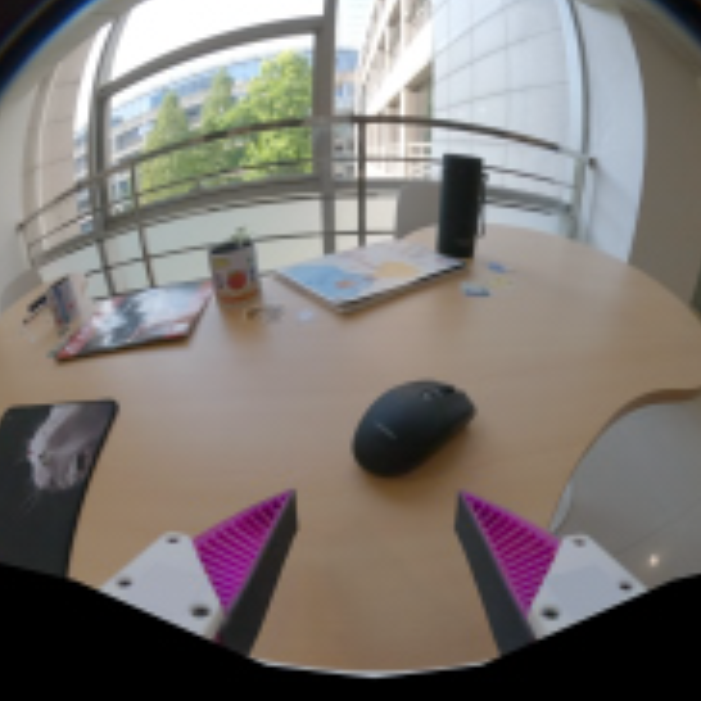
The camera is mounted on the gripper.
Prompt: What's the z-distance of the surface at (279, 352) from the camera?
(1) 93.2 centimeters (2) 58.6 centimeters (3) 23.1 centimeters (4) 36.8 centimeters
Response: 4

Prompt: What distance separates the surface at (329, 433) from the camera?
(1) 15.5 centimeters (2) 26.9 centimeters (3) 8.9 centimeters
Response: 2

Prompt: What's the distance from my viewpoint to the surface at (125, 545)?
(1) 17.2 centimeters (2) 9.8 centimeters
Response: 1

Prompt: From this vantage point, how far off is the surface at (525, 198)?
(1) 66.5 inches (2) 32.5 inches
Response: 1

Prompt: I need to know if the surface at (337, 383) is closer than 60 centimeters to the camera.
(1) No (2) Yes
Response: 2

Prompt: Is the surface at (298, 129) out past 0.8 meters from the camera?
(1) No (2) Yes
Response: 2

